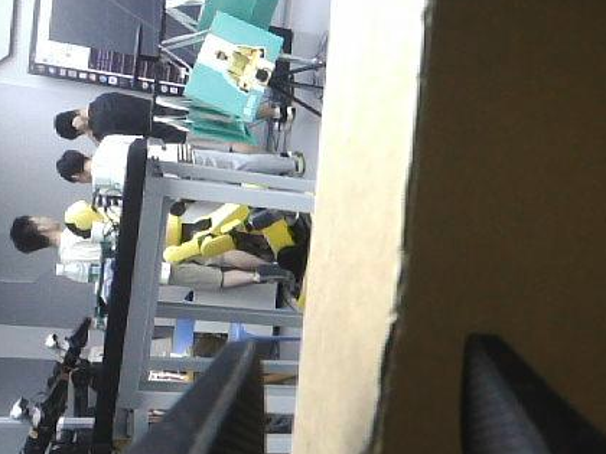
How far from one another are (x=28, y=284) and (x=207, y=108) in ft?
10.221

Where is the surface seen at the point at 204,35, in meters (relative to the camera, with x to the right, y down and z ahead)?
(-0.451, -0.882, 3.293)

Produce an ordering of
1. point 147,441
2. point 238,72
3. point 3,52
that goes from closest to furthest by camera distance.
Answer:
1. point 147,441
2. point 238,72
3. point 3,52

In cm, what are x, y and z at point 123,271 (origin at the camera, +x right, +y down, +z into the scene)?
(-45.9, 11.4, 188.4)

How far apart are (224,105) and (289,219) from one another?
66.4 cm

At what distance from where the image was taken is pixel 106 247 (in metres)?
2.127

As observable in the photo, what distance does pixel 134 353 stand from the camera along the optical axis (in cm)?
196.8

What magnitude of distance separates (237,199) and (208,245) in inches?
64.03

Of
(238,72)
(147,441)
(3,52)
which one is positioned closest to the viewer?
(147,441)

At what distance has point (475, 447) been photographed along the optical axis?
4.24 inches

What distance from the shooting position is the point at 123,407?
6.495ft

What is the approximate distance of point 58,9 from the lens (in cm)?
541.9

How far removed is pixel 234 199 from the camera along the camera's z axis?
196.0 centimetres

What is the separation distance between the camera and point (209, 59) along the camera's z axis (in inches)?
128.87

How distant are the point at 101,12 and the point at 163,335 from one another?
2485 mm

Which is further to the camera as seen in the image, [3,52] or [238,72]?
[3,52]

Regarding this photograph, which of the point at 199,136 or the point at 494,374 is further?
the point at 199,136

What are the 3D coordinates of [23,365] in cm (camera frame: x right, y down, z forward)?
(-217.0, 108.0, 585.4)

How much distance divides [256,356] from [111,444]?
6.625 feet

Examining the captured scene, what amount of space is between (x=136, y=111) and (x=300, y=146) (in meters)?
1.186

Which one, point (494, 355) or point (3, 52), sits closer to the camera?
point (494, 355)

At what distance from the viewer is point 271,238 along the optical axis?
11.792 feet

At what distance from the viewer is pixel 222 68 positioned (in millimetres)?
3286
